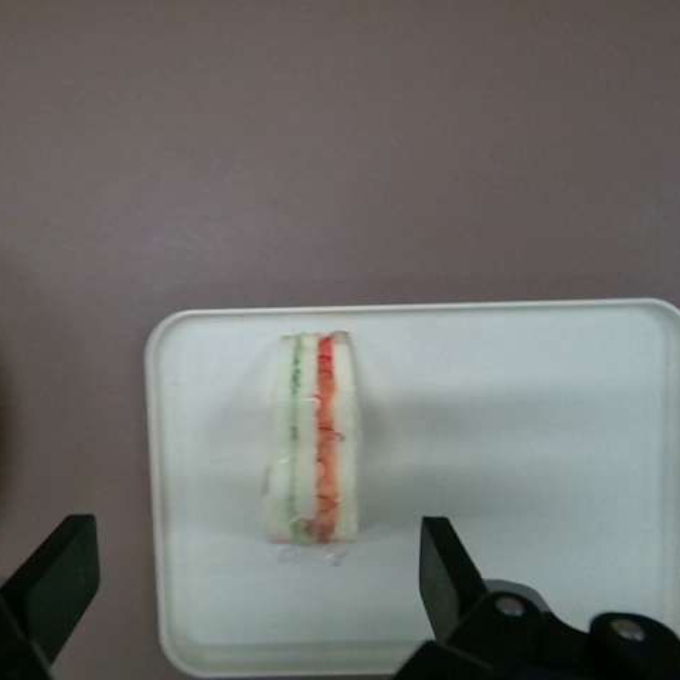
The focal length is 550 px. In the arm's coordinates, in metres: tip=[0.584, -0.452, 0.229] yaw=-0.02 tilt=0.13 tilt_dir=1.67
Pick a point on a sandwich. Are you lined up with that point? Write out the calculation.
Sandwich: at (313, 441)
Spot straight below the gripper: (287, 422)
Offset right in the picture: about 0.016 m
Offset up in the picture: about -0.009 m
Picture right, in the arm's axes = (cos(yaw), sin(yaw)) = (cos(-0.02), sin(-0.02)) = (1.000, -0.020)
Picture up, in the arm's axes = (-sin(yaw), cos(yaw)) = (0.020, 1.000)
Move = offset right * picture right + offset up * picture up = 0.016 * (1.000, -0.020) + (-0.009) * (0.020, 1.000) = (0.016, -0.009) m
New position = tip + move = (0.584, -0.452) + (0.016, -0.009) = (0.600, -0.461) m
Length of the move = sqrt(0.016^2 + (-0.009)^2) = 0.018 m
Lined up (within 0.02 m)? 0.018 < 0.02, so yes
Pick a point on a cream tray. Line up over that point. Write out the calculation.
Cream tray: at (527, 454)
Spot straight below the gripper: (287, 422)
Offset right in the picture: about 0.171 m
Offset up in the picture: about -0.035 m
Picture right, in the arm's axes = (cos(yaw), sin(yaw)) = (cos(-0.02), sin(-0.02)) = (1.000, -0.020)
Picture up, in the arm's axes = (-sin(yaw), cos(yaw)) = (0.020, 1.000)
Move = offset right * picture right + offset up * picture up = 0.171 * (1.000, -0.020) + (-0.035) * (0.020, 1.000) = (0.170, -0.038) m
New position = tip + move = (0.584, -0.452) + (0.170, -0.038) = (0.754, -0.490) m
Length of the move = sqrt(0.170^2 + (-0.038)^2) = 0.174 m
Lined up to begin with (within 0.02 m)? 0.174 >= 0.02, so no
